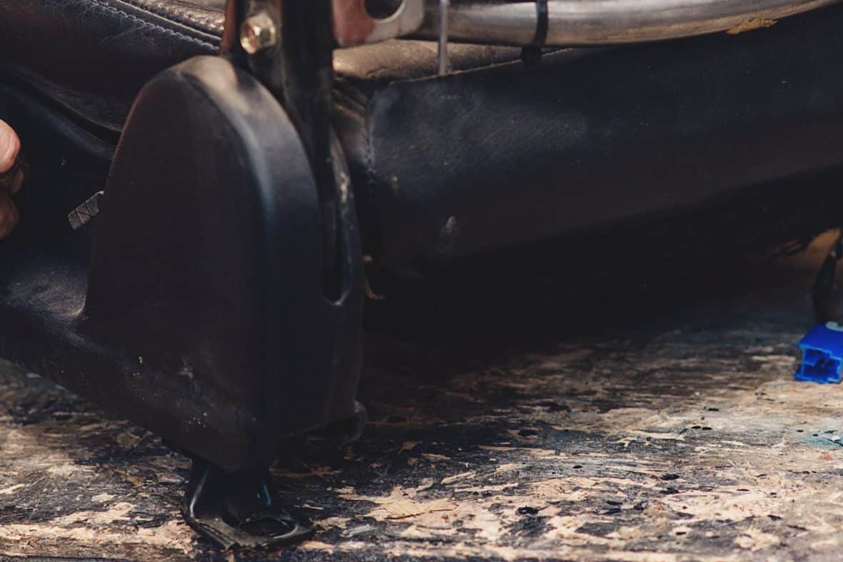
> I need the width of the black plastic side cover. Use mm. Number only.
107
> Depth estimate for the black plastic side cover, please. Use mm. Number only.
1093
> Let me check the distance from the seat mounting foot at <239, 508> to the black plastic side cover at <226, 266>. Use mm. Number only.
130
